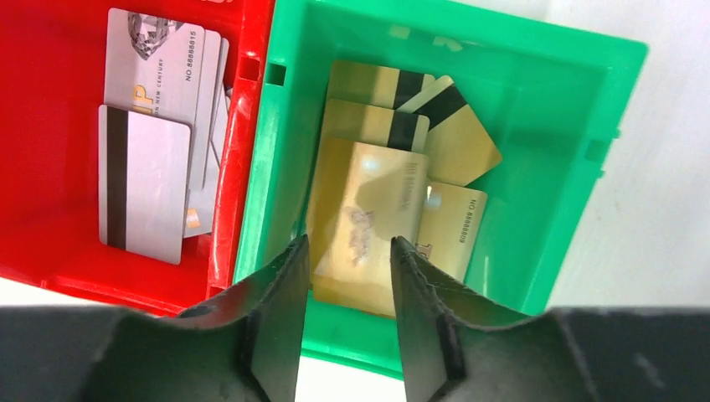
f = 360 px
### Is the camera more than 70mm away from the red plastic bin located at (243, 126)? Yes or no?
Yes

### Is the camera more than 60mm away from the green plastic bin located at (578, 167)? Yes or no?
Yes

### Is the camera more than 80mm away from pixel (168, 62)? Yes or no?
Yes

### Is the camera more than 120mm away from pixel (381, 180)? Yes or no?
Yes

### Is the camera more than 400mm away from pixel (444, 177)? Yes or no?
No

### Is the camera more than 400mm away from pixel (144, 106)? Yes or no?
No

